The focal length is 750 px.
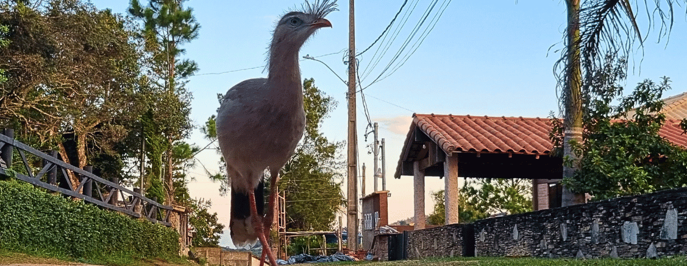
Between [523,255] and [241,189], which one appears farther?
[523,255]

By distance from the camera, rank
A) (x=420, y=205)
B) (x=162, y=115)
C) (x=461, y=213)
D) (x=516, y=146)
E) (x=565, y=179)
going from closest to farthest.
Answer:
(x=565, y=179) → (x=516, y=146) → (x=420, y=205) → (x=162, y=115) → (x=461, y=213)

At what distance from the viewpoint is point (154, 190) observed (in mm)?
28613

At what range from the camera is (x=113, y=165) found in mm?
27286

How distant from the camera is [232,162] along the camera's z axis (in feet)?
15.4

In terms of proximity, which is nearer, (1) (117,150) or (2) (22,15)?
(2) (22,15)

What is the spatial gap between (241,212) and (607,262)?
4962 millimetres

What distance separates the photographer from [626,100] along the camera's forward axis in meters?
13.1

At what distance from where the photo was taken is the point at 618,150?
12.4 m

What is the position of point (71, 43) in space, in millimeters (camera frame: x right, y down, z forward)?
(-7372, -2429, 20227)

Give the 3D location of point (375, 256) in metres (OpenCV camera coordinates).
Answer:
(1.05, 4.05, 24.64)

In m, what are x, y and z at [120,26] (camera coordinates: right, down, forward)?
(-7.32, -3.50, 24.53)

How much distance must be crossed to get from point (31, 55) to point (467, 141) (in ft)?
37.2

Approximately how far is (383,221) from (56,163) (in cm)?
1248

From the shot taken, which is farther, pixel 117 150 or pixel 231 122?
pixel 117 150

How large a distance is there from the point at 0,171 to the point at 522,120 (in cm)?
1352

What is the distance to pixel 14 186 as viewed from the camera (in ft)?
43.0

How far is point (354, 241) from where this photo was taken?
23656mm

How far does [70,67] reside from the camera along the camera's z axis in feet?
66.4

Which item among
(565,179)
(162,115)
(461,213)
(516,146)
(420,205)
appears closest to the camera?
(565,179)

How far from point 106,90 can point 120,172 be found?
229 inches

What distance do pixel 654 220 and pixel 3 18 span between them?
16.5 m

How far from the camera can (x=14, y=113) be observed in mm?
19537
